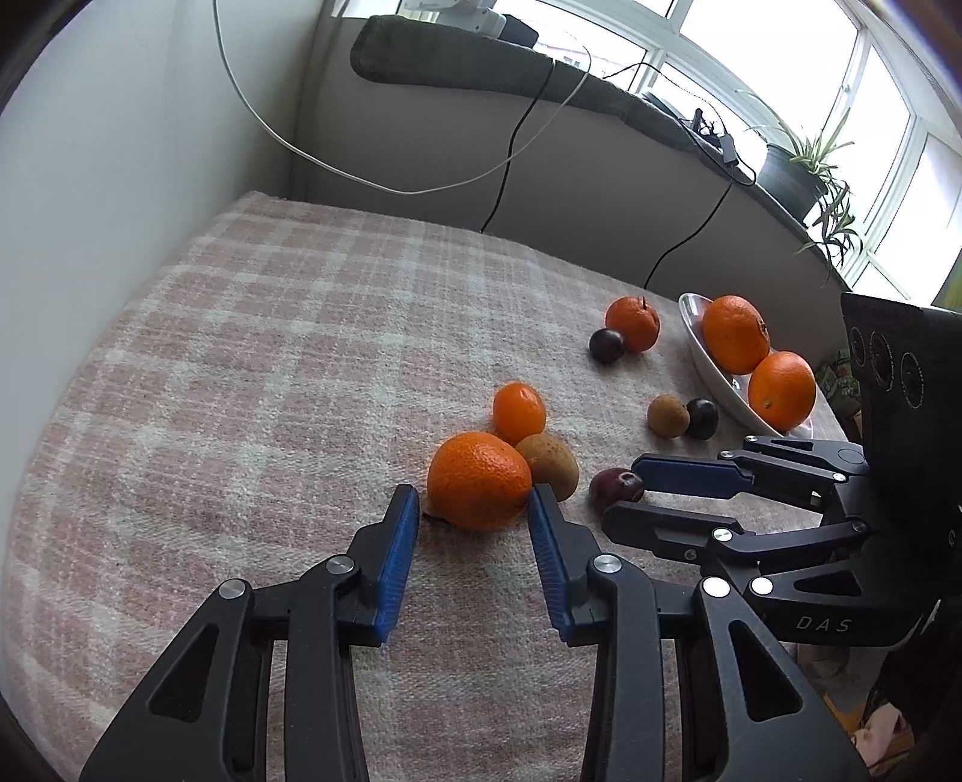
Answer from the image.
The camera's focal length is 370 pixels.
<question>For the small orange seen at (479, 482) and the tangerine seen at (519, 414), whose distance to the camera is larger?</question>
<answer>the tangerine</answer>
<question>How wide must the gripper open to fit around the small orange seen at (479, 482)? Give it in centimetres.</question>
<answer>~3.5cm</answer>
